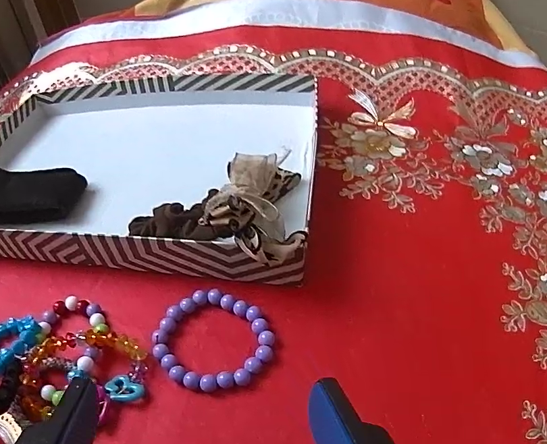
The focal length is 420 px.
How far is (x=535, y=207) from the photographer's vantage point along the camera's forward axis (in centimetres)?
30.7

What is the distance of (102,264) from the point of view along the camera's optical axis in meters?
0.266

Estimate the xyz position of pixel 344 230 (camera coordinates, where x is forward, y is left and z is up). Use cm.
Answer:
(29.0, -5.0, -0.5)

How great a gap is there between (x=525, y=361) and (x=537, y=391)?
2.1 centimetres

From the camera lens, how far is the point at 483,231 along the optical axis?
0.287 metres

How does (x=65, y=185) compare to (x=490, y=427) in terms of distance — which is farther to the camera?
(x=65, y=185)

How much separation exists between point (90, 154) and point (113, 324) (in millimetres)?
203

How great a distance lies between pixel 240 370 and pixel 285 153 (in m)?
0.199

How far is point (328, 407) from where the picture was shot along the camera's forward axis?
0.322ft

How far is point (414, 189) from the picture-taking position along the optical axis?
0.321 m

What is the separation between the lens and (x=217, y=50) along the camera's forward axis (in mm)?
445

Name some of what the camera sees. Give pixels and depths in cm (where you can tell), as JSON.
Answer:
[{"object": "purple bead bracelet", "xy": [213, 340]}, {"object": "red cloth", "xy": [431, 342], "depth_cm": 22.5}, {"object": "shallow striped tray", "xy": [127, 252], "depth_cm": 25.1}]

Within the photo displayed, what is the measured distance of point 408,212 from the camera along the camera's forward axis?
0.302 m

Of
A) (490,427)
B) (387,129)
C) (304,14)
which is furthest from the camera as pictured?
(304,14)

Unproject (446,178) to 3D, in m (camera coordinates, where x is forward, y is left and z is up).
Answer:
(0.330, -0.147, 0.040)

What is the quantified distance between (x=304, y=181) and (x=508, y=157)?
0.208 metres

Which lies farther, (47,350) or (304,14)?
(304,14)

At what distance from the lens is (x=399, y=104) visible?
15.88 inches
